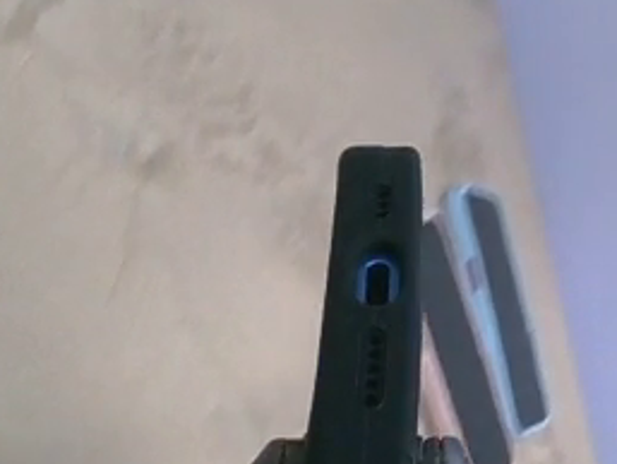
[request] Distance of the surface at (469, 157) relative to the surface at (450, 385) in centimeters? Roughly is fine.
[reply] approximately 20 cm
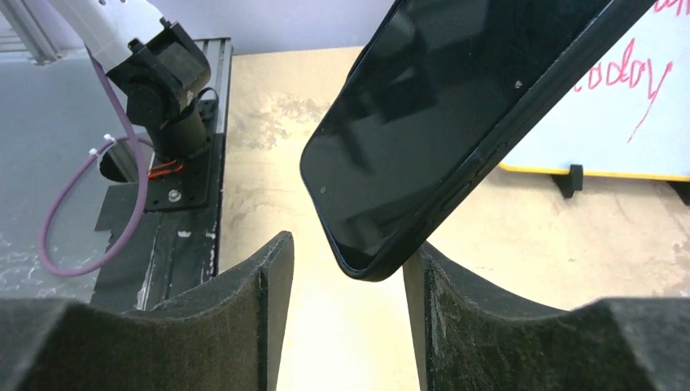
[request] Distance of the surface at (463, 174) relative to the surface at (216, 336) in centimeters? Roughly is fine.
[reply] approximately 7 cm
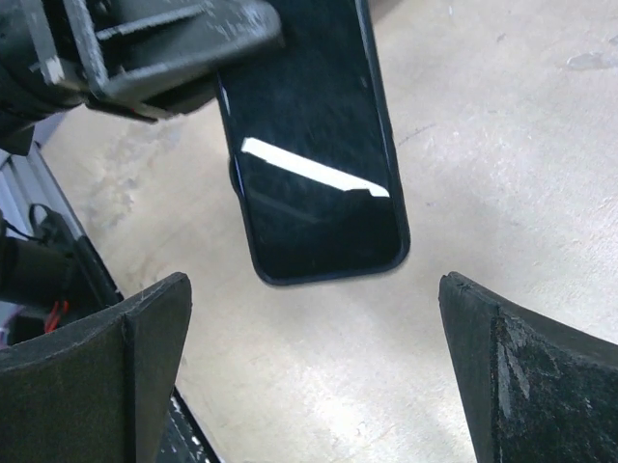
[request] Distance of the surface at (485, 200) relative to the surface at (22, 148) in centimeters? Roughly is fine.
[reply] approximately 30 cm
